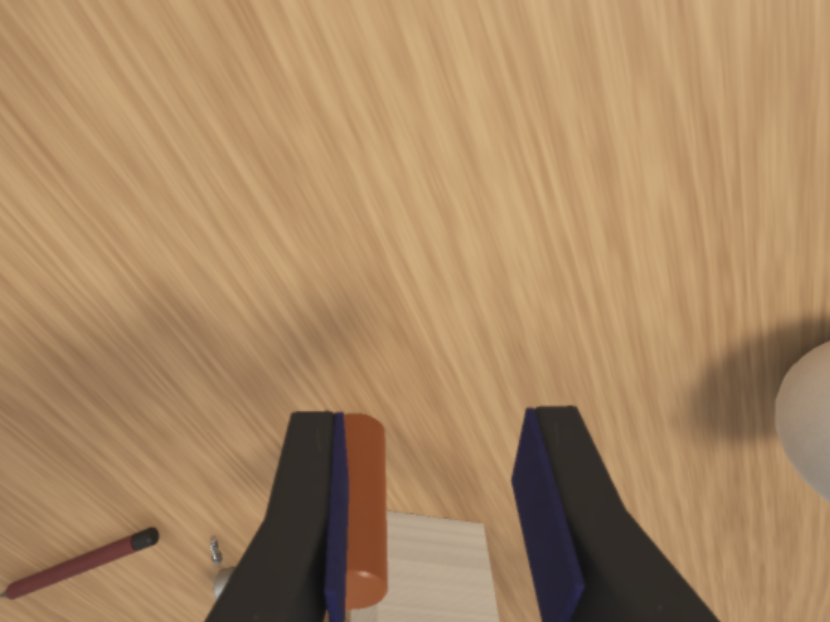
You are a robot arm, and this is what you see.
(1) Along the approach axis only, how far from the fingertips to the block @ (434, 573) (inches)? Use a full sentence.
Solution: The block @ (434, 573) lies ahead of the gripper tips, along the gripper axis, by 1.5 in.
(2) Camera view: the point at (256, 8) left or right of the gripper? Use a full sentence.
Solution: To grasp the point at (256, 8), the jaws have to slide left.
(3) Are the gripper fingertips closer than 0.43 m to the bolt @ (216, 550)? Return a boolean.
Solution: True
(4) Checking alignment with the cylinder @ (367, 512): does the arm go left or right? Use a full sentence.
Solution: To line up with the cylinder @ (367, 512), the gripper must shift left.
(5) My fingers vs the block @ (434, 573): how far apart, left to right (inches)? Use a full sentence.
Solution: To line the gripper up with the block @ (434, 573), it needs to move 0.4 in to the right.
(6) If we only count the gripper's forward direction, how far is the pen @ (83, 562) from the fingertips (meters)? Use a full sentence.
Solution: The pen @ (83, 562) lies ahead of the gripper tips, along the gripper axis, by 0.057 m.
